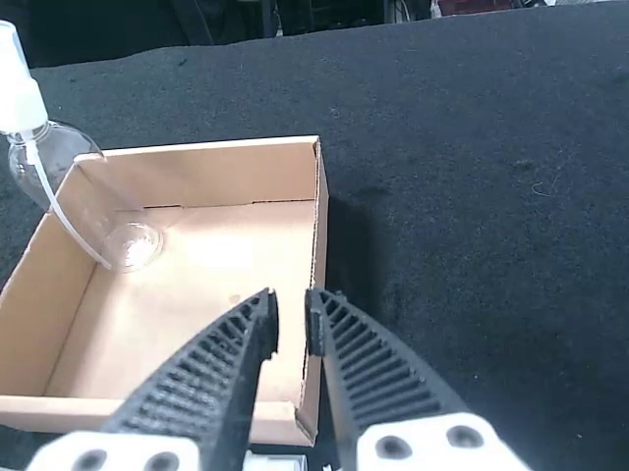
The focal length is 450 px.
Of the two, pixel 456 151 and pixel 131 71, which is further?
pixel 131 71

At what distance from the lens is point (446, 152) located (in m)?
0.284

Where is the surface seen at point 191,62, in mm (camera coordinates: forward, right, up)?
(394, -104, 148)

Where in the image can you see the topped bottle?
[44, 158]

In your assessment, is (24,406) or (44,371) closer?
(24,406)

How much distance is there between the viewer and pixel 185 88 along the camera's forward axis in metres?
0.373

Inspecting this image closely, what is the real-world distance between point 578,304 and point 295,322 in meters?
0.143

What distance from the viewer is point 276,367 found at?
0.237 metres

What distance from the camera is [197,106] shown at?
35.6 cm

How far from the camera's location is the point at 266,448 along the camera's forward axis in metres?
0.213

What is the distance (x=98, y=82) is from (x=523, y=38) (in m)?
0.353

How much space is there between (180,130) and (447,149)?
0.197 metres

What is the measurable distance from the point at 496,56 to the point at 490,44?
0.015 meters

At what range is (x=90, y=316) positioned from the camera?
0.274m

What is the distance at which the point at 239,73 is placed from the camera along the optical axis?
0.371 meters

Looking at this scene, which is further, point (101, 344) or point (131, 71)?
point (131, 71)

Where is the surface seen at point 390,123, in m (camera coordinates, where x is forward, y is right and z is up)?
(0.307, 0.056, 0.074)

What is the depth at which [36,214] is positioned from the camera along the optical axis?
12.95 inches
